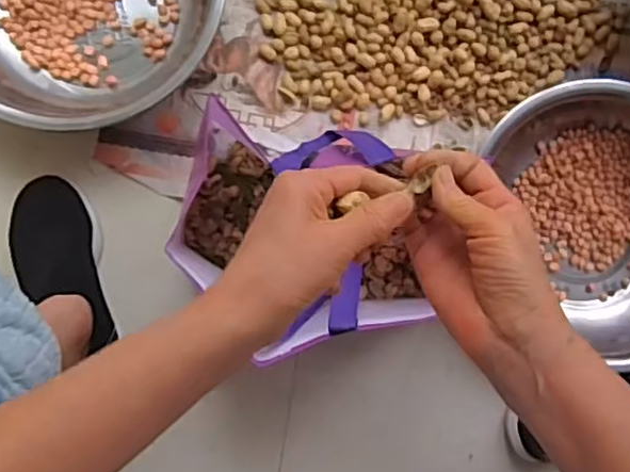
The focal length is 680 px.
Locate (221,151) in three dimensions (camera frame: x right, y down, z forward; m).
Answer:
(-0.102, -0.097, 0.776)

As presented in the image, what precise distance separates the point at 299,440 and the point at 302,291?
51.9cm

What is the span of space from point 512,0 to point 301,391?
1.752 ft

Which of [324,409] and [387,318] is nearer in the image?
[387,318]

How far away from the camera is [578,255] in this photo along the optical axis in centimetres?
80.1

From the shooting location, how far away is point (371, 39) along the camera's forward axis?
2.636 feet

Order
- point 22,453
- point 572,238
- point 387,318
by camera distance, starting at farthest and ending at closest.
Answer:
point 572,238, point 387,318, point 22,453

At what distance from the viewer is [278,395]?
810 mm

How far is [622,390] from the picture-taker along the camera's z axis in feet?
1.09

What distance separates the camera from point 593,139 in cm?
79.6

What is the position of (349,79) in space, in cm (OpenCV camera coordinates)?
(4.4, -19.1, 80.9)

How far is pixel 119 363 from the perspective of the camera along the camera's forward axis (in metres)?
0.32

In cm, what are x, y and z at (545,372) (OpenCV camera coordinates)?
(11.9, 6.9, 34.3)

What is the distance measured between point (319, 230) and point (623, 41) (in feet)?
2.13

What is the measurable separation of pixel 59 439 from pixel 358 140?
1.253 feet

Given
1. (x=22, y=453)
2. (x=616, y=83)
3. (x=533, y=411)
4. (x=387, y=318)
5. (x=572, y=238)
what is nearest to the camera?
(x=22, y=453)

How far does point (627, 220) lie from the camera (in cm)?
79.8

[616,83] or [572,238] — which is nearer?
[616,83]

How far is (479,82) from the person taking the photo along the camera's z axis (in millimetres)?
803

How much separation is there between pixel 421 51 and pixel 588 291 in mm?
357

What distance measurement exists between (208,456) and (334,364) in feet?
0.56

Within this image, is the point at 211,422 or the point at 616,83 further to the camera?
the point at 211,422

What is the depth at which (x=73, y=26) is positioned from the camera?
82.9cm
